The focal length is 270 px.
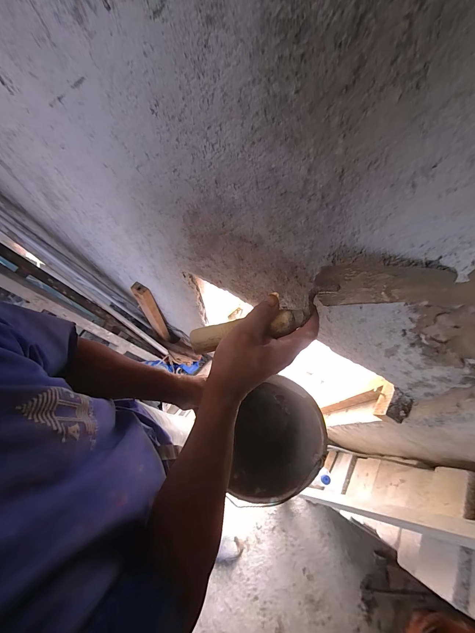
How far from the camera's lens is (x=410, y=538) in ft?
1.862

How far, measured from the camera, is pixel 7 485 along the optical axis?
0.183 metres

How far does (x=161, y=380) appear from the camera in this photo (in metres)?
0.474

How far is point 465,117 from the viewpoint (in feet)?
0.558

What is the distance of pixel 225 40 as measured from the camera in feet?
0.670

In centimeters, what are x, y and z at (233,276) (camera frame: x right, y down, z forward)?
(-0.8, -7.8, 52.2)

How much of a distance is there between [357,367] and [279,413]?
140.1 cm

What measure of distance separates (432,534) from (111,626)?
538 mm

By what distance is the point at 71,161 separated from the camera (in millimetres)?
494

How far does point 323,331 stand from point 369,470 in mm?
654

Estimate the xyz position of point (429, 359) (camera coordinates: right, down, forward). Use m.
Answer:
(0.289, 0.064, 0.398)

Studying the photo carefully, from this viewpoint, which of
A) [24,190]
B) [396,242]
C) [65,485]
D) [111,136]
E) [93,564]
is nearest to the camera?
[93,564]

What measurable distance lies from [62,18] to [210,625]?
159.6cm

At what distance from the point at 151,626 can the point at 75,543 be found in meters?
0.105

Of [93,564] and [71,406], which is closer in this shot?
[93,564]

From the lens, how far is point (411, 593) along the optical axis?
97.1 centimetres

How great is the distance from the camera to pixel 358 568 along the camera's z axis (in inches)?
40.06

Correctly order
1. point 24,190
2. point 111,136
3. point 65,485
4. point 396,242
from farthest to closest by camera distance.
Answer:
point 24,190, point 111,136, point 396,242, point 65,485

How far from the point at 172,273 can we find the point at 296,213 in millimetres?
446

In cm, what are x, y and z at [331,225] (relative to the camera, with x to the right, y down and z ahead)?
(10.4, -10.1, 29.5)

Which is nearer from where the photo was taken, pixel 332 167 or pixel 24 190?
pixel 332 167

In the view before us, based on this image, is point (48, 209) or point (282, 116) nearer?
point (282, 116)

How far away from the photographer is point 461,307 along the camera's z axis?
30.3cm
